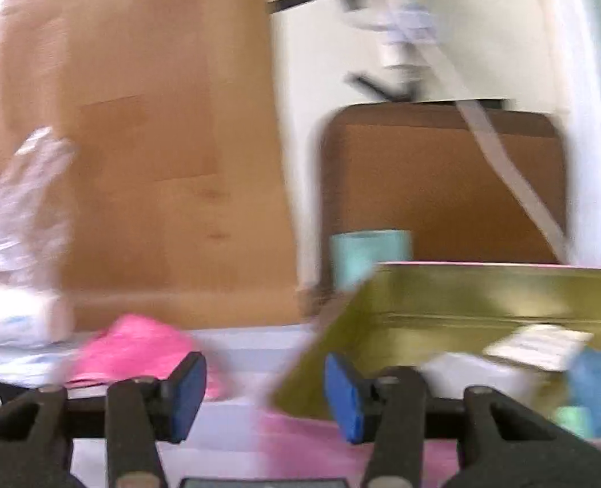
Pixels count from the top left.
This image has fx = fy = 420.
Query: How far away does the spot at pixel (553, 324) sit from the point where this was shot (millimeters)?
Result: 387 millimeters
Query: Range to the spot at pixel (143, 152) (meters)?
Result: 0.515 meters
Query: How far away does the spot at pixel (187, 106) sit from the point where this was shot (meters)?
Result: 0.505 meters
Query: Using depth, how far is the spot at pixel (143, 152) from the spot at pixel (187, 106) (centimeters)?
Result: 8.2 centimeters
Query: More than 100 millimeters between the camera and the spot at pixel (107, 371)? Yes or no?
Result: Yes
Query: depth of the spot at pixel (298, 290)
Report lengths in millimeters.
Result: 545 millimeters
